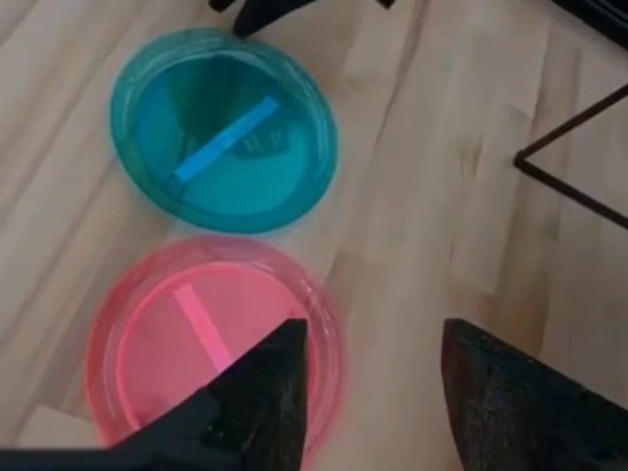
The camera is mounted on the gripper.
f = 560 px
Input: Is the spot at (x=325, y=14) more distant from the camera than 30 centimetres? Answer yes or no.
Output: Yes.
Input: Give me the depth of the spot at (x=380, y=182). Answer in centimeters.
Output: 42.4
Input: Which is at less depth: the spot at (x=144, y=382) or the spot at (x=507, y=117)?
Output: spot at (x=144, y=382)
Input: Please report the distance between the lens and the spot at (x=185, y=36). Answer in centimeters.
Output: 40.0
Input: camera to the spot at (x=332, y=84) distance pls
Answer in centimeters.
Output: 43.7
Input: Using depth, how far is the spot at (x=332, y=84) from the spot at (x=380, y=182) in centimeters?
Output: 8.6
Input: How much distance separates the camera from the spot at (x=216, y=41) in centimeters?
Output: 40.7
